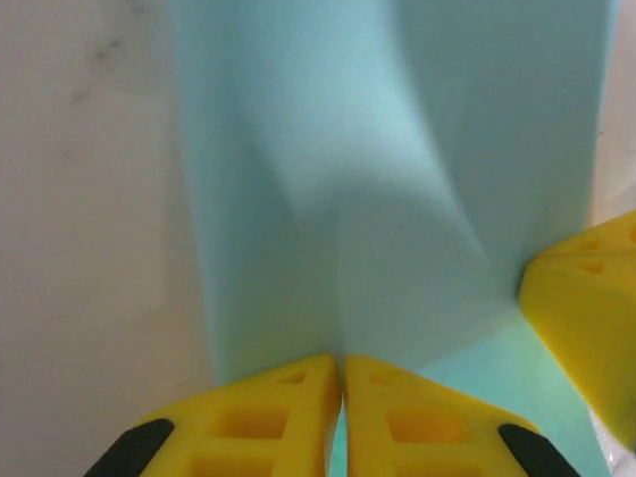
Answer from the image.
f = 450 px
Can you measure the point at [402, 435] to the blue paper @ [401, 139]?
4.9 centimetres
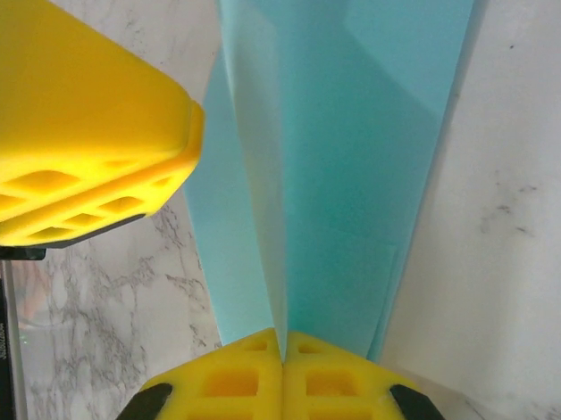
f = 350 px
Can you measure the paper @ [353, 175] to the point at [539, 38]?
4.8 centimetres
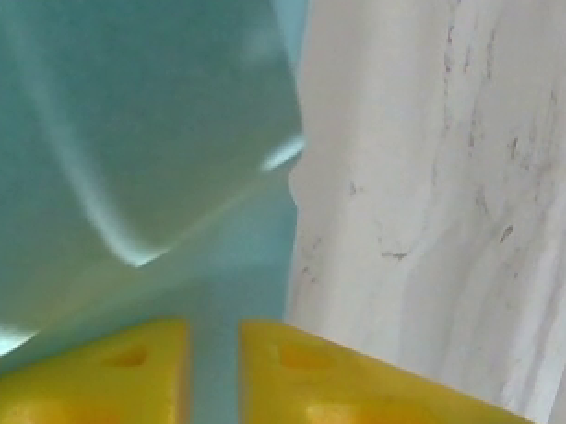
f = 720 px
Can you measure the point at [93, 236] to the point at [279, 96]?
3.7 centimetres
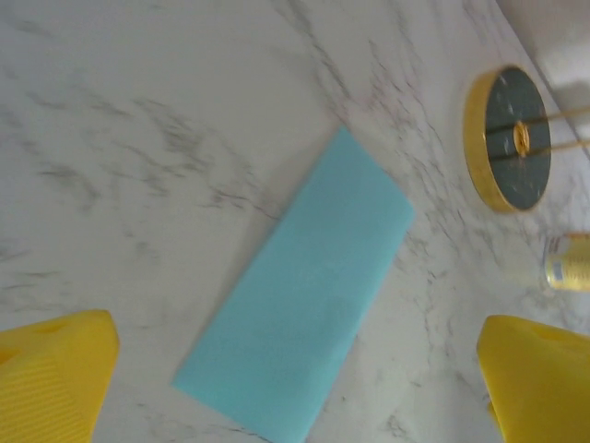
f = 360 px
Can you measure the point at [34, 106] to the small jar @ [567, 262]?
52.8 centimetres
